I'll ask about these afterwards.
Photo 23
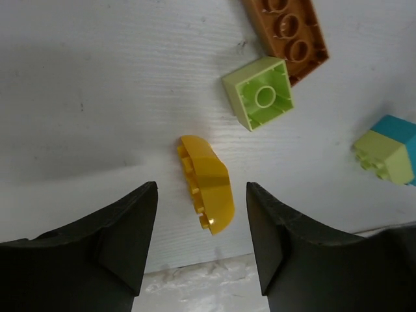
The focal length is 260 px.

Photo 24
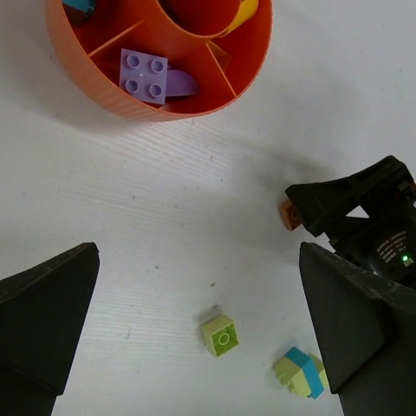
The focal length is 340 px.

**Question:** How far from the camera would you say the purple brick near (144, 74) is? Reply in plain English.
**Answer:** About 8.8 inches from the camera.

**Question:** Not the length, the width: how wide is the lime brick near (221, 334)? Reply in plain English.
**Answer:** Probably around 1.5 inches.

